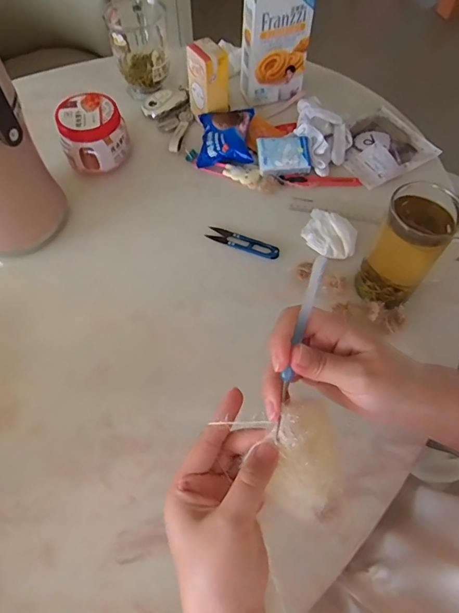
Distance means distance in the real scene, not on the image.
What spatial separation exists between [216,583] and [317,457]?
9.8 cm

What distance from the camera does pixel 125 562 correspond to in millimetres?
376

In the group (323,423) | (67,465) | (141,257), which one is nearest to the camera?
(323,423)

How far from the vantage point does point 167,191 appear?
0.591m

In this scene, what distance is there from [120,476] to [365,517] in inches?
9.47

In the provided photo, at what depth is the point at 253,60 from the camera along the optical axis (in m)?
0.628

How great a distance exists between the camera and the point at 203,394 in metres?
0.444

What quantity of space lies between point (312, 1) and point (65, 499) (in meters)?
0.688

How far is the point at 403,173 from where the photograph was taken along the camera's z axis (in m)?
0.601

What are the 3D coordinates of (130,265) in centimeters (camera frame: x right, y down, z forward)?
(-12.6, -5.3, 52.8)

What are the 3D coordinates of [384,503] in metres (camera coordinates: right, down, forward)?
(0.151, 0.191, 0.403)

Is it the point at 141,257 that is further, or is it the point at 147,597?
the point at 141,257

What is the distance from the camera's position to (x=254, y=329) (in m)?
0.477

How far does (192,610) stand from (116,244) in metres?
0.418

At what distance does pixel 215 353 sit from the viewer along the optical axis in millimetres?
463

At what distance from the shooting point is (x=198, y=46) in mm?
573

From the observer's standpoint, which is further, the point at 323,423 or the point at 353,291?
the point at 353,291

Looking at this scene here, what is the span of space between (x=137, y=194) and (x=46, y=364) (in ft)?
0.875

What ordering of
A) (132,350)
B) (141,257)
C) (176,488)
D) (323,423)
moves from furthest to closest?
(141,257), (132,350), (323,423), (176,488)

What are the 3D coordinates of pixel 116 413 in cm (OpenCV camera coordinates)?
(-12.1, 11.4, 44.2)

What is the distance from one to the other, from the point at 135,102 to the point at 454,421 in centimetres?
67.1

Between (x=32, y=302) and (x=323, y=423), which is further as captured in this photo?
(x=32, y=302)

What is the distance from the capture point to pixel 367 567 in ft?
1.277
